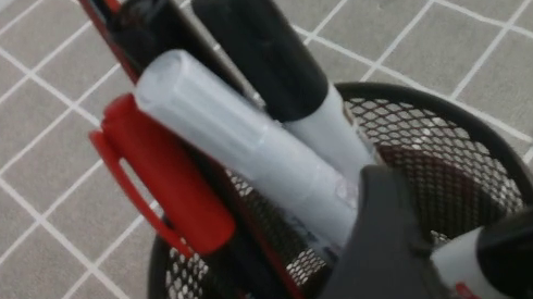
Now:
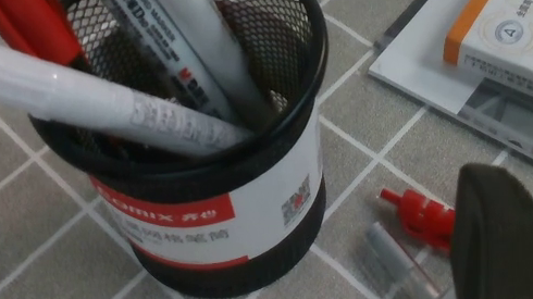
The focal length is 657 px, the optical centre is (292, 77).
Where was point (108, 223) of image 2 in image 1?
out of view
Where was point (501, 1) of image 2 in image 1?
out of view
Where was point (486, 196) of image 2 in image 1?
on the gripper
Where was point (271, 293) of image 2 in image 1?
out of view
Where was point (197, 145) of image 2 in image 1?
out of view
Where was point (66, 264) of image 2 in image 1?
out of view
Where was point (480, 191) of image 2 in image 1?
on the gripper
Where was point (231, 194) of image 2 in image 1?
out of view
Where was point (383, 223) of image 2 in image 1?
out of view
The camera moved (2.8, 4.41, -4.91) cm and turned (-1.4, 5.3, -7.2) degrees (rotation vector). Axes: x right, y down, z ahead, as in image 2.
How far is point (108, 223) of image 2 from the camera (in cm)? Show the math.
In image 1: out of view, so can't triangulate
Depth ≈ 27.2 cm
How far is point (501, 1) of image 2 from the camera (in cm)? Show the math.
In image 1: out of view, so can't triangulate
Depth ≈ 30.2 cm
